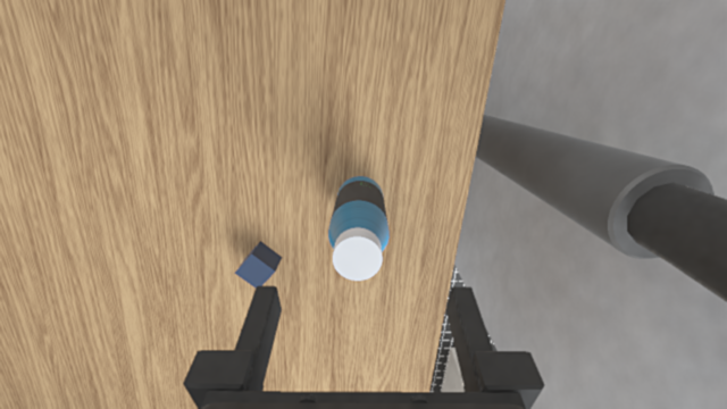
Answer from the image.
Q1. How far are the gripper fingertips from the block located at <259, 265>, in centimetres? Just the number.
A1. 17.8

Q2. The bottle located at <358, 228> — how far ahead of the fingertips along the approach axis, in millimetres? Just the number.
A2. 60

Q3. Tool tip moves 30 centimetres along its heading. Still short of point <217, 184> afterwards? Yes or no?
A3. No

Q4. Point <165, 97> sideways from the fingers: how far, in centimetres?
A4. 16.8 to the left

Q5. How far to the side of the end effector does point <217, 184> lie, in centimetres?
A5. 13.5 to the left

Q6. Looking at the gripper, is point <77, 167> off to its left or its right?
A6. left

